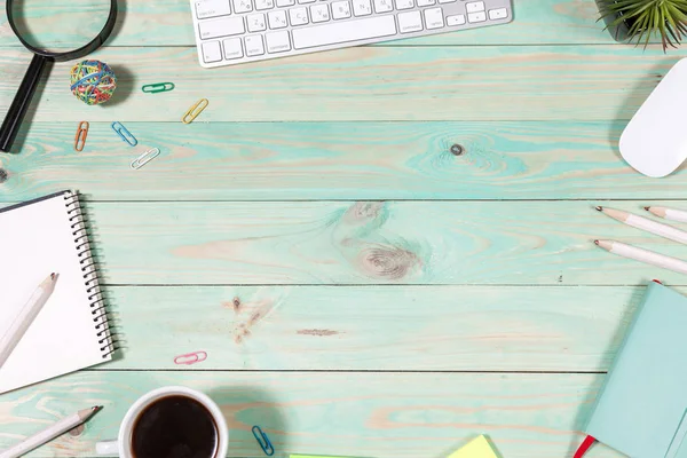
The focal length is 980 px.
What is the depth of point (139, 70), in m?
0.90
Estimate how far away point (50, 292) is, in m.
0.87
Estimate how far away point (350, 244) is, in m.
0.89
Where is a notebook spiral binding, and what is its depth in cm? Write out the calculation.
Location: (91, 274)
Opposite edges: (70, 191), (110, 354)
Apparent size = sqrt((110 - 70)^2 + (354 - 191)^2) = 168 px
Real size: about 14.9 cm
Depth = focal length * real size / apparent size = 980 * 14.9 / 168 = 86.9 cm
